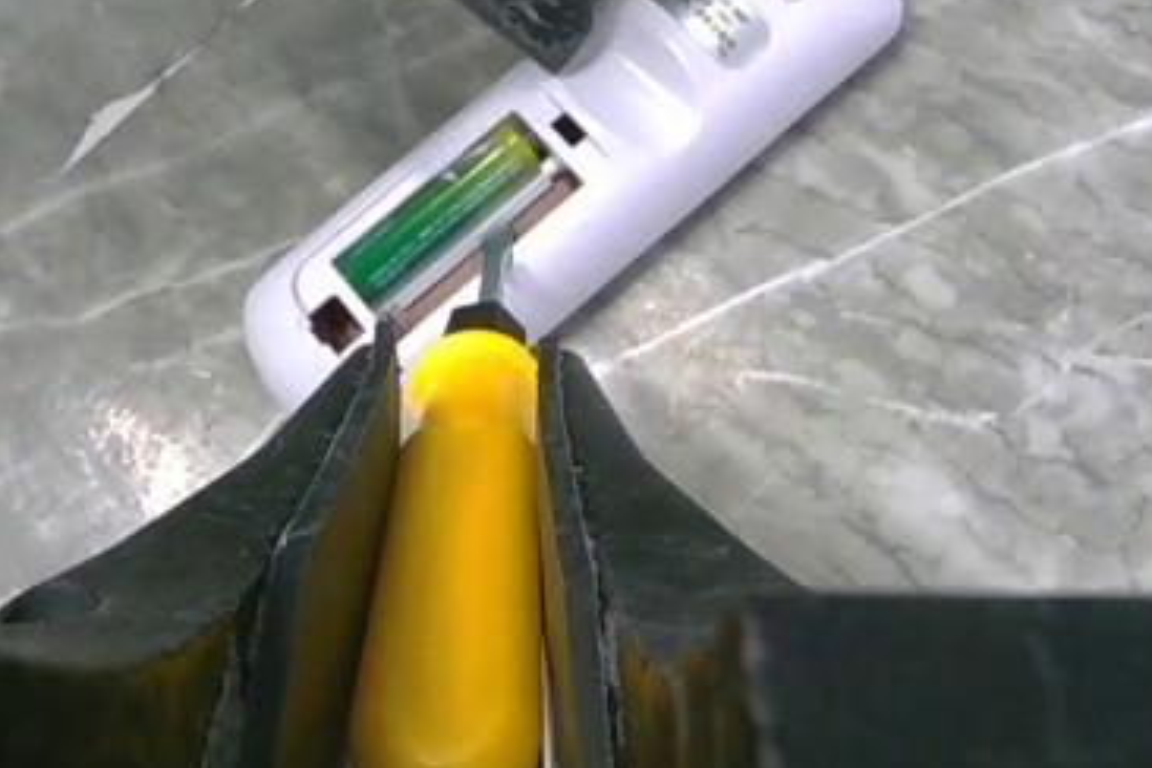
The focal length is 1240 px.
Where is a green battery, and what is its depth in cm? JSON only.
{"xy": [505, 155], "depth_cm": 23.4}
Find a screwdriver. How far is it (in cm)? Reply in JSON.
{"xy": [448, 687], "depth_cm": 10.0}
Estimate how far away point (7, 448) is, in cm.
25.3
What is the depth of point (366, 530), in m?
0.11
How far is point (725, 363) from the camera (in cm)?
23.2
